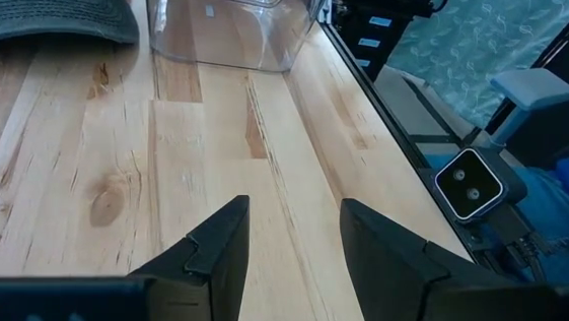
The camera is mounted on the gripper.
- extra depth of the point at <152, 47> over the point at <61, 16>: 70 millimeters
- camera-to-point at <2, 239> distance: 164 millimeters
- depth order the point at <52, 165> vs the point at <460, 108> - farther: the point at <460, 108>
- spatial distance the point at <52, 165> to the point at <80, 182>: 23 millimeters
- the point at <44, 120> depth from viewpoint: 221 millimeters
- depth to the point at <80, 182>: 199 millimeters
